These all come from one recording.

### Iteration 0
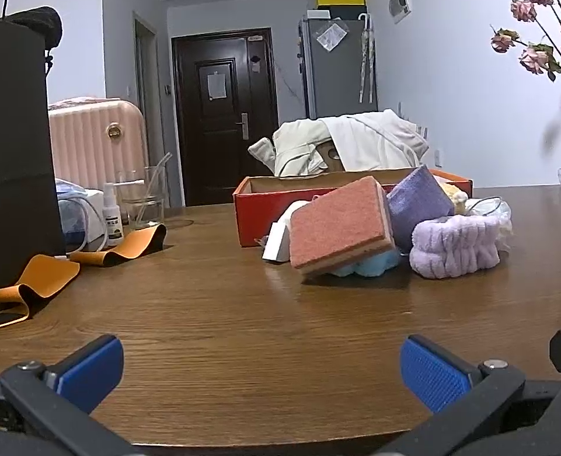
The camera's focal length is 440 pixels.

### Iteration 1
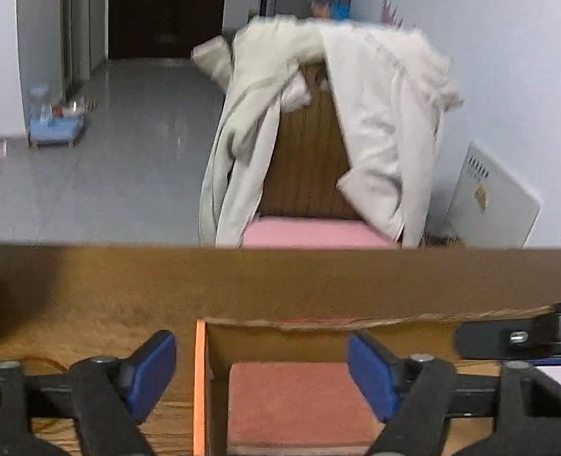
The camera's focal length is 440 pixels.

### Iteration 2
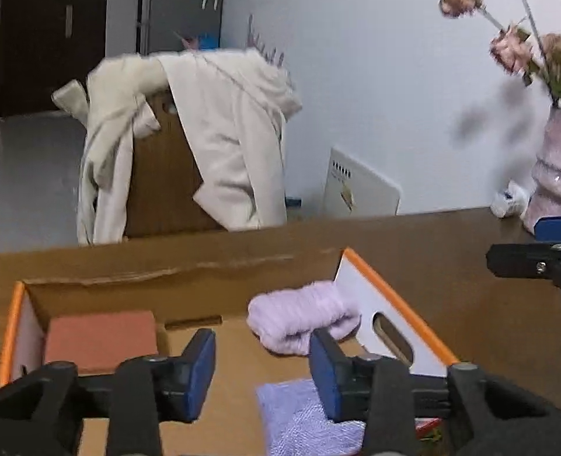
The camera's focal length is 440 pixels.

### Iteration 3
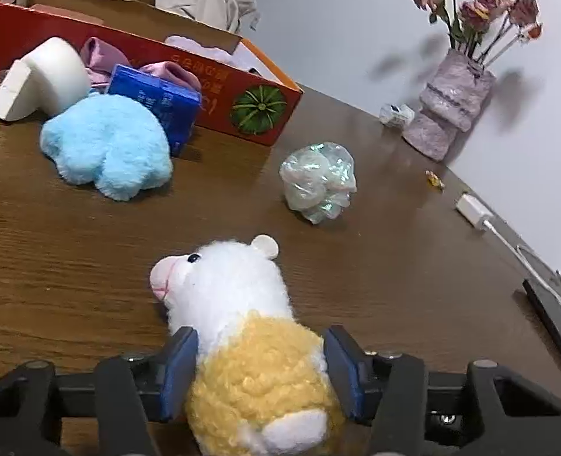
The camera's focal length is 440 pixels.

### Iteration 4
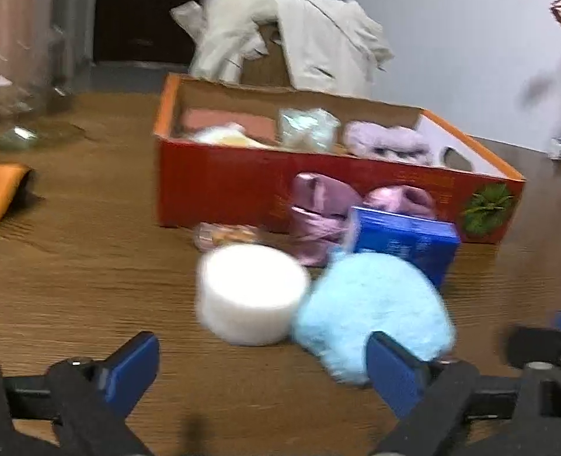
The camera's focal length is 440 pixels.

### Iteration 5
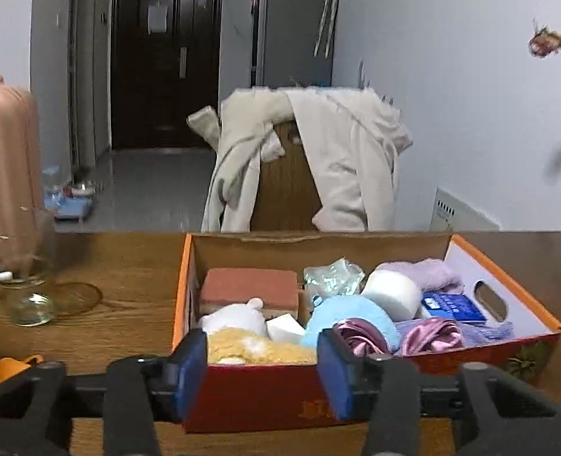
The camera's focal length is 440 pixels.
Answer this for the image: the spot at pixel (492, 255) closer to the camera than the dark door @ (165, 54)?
Yes
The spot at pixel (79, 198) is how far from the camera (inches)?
108.3 inches
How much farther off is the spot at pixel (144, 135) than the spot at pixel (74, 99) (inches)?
47.3 inches
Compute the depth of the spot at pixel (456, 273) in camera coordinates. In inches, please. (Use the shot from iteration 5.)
19.1 inches
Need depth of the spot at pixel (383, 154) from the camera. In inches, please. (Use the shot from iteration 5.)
45.8 inches
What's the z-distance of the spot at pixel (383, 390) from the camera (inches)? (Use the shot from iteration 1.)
4.1 inches
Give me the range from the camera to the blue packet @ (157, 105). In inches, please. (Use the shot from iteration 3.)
12.5 inches
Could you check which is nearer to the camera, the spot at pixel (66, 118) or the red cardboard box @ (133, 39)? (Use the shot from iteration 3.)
The spot at pixel (66, 118)
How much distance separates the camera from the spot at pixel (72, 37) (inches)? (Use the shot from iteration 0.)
104.4 inches
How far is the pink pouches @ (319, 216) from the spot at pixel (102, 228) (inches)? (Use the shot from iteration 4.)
6.3 inches
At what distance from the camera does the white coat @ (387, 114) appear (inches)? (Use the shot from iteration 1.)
37.0 inches
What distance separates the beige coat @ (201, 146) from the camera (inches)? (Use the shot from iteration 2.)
40.6 inches
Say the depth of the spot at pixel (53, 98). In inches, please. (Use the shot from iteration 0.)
107.8 inches
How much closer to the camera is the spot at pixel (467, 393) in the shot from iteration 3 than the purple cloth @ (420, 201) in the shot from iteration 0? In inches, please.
13.2 inches
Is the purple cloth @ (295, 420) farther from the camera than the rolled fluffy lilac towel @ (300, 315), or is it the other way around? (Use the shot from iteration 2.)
The rolled fluffy lilac towel
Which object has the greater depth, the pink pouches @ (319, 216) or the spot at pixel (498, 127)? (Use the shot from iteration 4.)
The spot at pixel (498, 127)
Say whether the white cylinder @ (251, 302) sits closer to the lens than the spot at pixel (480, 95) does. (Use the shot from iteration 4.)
Yes
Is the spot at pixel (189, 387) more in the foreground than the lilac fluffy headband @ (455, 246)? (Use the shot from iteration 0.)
Yes
